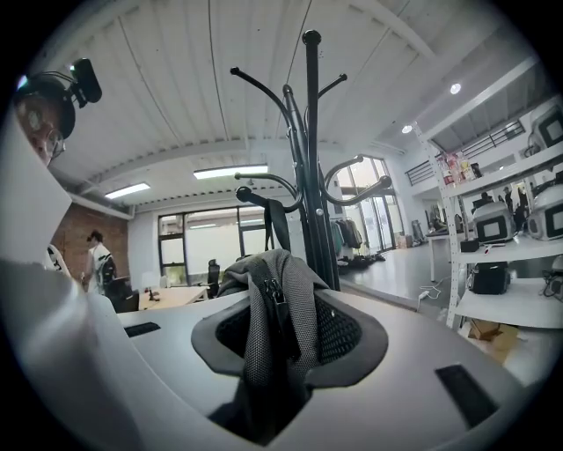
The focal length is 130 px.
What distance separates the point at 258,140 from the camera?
around 1.74 metres
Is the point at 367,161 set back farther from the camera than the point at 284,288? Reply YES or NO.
YES
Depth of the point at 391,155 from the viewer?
around 4.52 metres
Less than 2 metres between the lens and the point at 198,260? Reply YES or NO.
NO
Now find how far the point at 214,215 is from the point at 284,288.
around 3.97 metres
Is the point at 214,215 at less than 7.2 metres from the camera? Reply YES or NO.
YES
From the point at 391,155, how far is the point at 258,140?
around 6.01 metres
